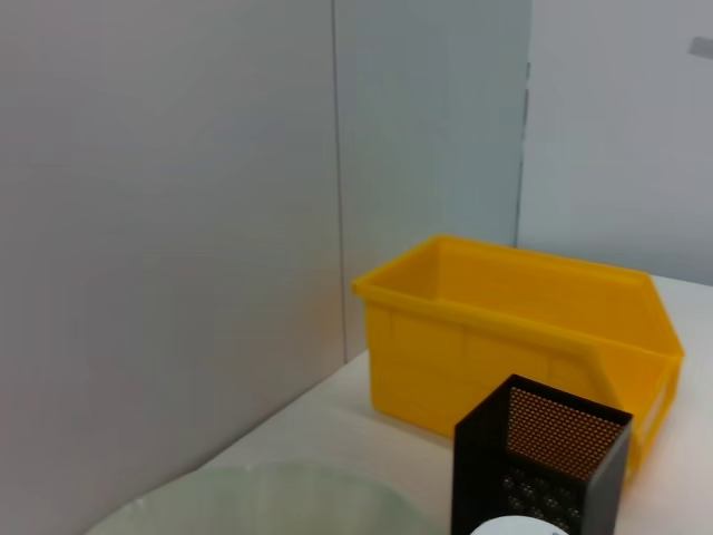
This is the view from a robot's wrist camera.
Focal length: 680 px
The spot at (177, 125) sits 17.0 in from the camera.
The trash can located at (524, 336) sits 17.7 in from the camera.
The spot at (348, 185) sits 23.4 in from the camera.
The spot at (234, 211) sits 19.1 in from the camera.
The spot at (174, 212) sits 17.4 in from the camera.
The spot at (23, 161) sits 14.0 in from the camera.
